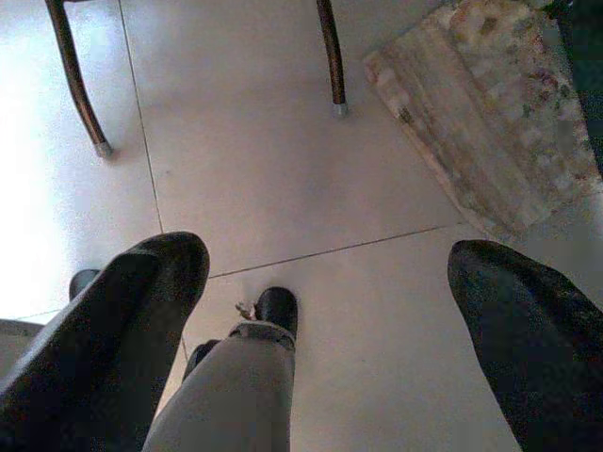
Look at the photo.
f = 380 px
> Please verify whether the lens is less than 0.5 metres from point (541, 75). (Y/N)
N
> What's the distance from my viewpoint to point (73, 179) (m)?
Close to 0.629 metres.
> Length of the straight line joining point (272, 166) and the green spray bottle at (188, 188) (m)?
I'd need a view that shows the green spray bottle, and this one doesn't.
